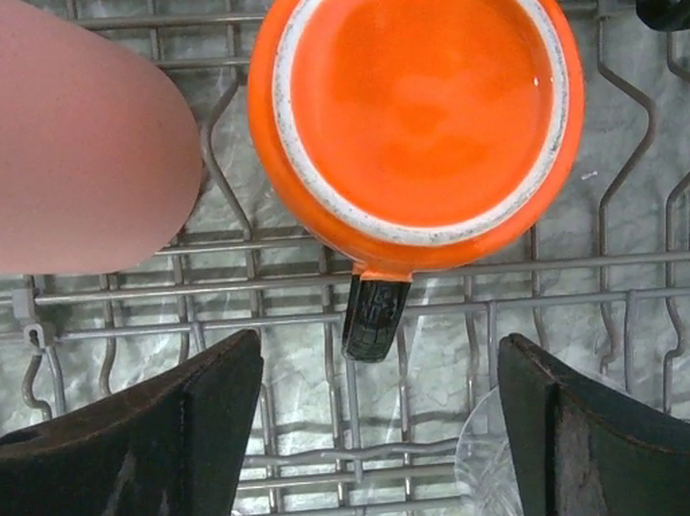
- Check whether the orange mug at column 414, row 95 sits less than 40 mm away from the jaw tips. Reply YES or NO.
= NO
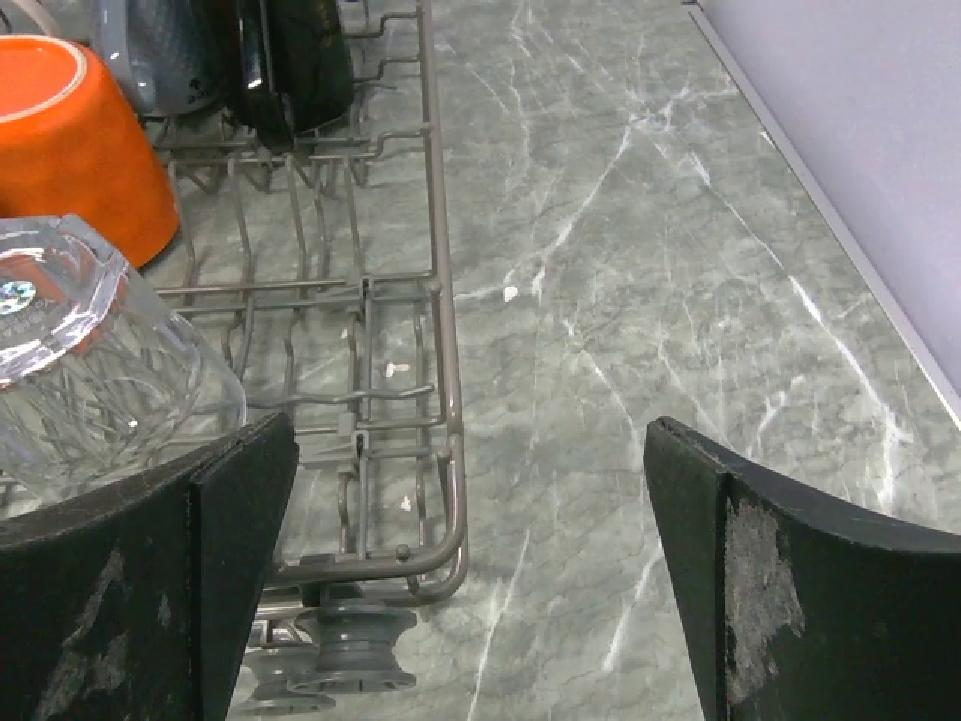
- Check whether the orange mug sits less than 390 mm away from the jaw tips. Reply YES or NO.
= YES
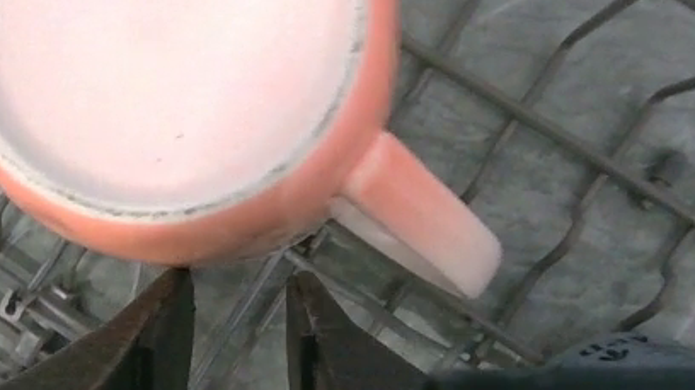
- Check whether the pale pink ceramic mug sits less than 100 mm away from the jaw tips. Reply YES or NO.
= YES
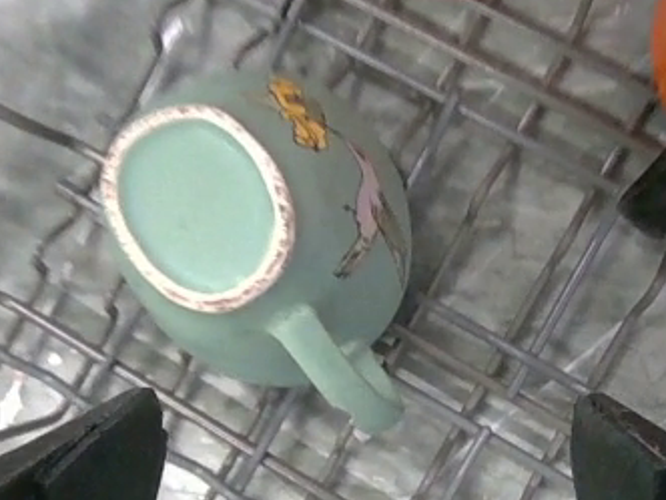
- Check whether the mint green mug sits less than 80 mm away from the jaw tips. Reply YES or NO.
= YES
